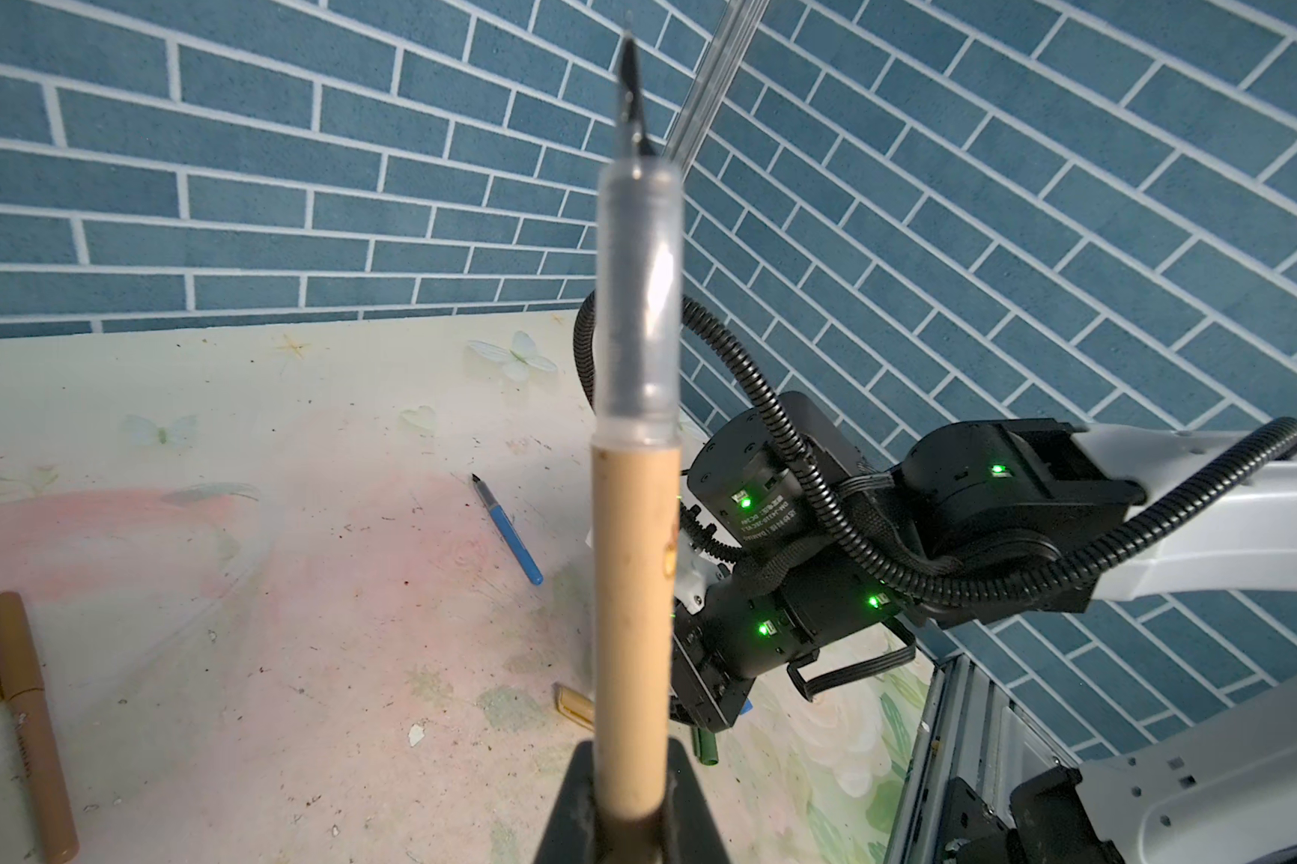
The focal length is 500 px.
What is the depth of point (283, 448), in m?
0.42
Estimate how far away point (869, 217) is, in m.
0.62
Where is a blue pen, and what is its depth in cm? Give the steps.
Position in the image: (509, 531)
Edge pixels: (472, 473), (540, 585)
Size in pixels = sqrt((540 - 472)^2 + (585 - 473)^2) = 131 px
True size: about 12.3 cm
Distance = focal length * true size / size in pixels = 500 * 12.3 / 131 = 46.9 cm
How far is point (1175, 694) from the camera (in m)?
0.56
